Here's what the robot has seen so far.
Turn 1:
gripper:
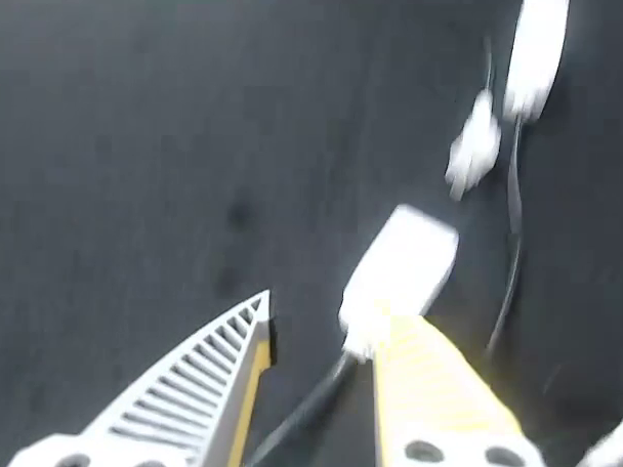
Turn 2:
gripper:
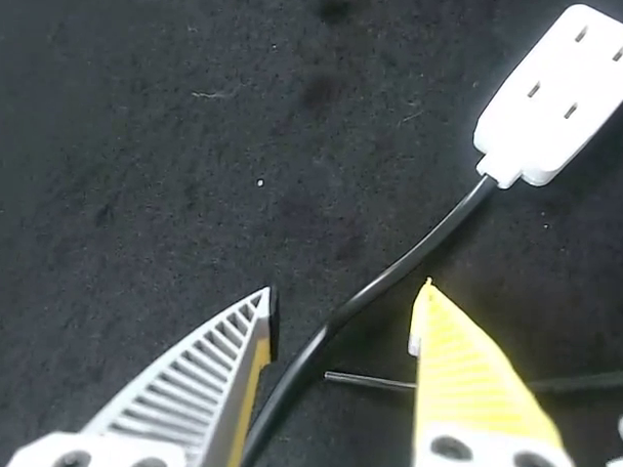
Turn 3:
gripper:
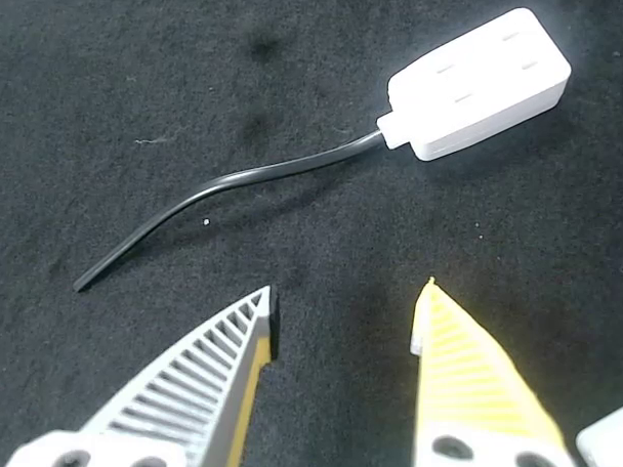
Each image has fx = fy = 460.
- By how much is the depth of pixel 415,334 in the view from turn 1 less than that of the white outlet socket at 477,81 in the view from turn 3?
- 3.7 centimetres
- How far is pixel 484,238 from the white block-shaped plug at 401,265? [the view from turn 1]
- about 5.2 centimetres
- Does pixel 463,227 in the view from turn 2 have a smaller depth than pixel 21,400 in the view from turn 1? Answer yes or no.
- yes
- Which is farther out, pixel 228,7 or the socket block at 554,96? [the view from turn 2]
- pixel 228,7
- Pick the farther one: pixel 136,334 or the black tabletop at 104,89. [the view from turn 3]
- the black tabletop at 104,89
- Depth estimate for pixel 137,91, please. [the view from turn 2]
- about 19.8 centimetres
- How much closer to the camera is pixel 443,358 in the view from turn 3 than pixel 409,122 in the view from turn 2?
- 5.8 centimetres
